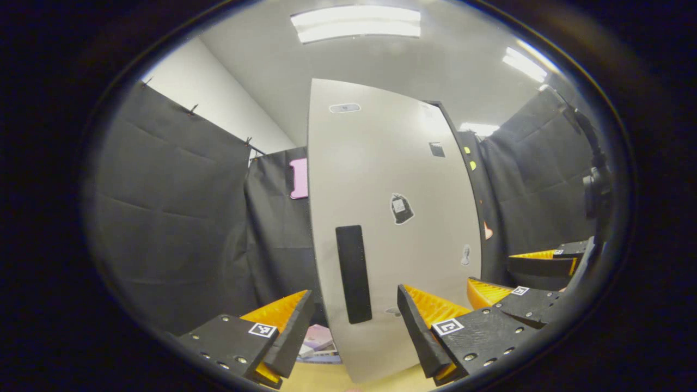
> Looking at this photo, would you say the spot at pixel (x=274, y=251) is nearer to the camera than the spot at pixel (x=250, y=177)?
yes
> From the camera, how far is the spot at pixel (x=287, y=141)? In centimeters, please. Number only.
299
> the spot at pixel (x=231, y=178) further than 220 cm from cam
no
